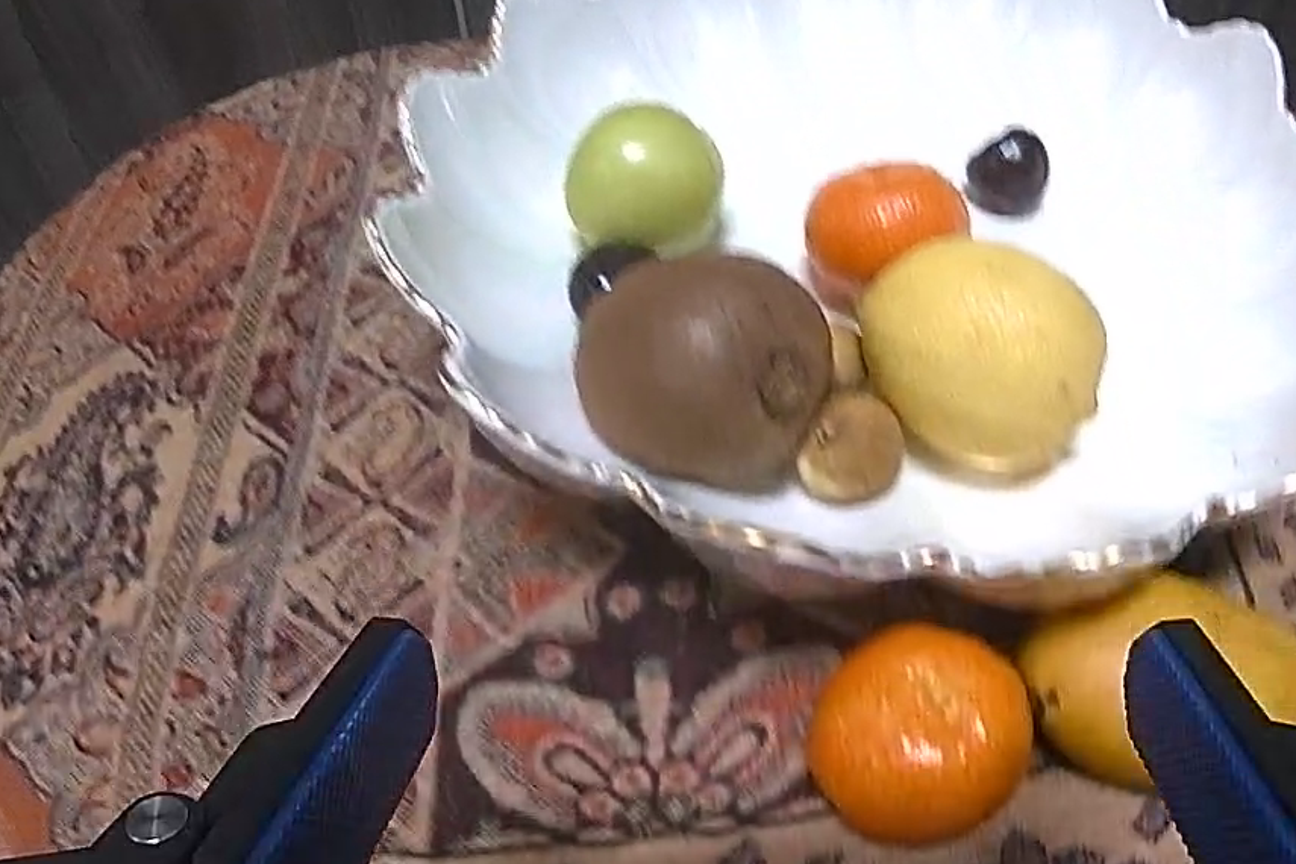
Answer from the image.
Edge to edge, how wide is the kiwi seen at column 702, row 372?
5.8 cm

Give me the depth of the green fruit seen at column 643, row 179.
25.7 cm

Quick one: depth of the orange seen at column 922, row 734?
16.8 cm

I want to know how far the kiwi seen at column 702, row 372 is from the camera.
19.8 cm

